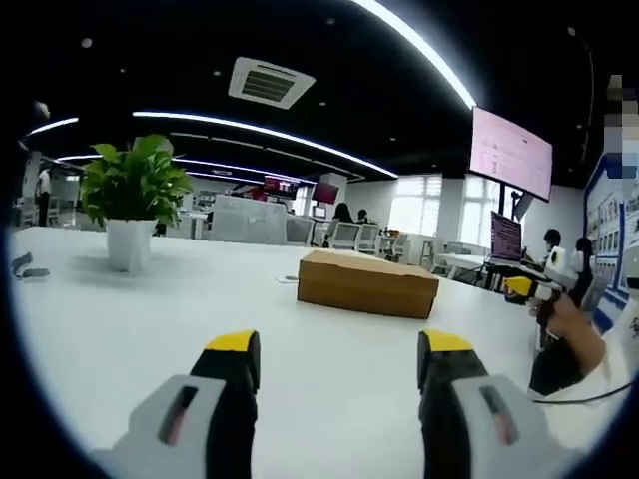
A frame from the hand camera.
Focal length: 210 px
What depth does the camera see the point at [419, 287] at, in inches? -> 16.1 in
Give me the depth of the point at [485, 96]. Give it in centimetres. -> 159.4 cm
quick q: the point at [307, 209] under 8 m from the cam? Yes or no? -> yes
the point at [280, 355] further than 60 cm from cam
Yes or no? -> no
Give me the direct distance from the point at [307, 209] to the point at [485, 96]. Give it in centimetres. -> 484.2 cm
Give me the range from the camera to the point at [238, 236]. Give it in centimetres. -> 106.0 cm
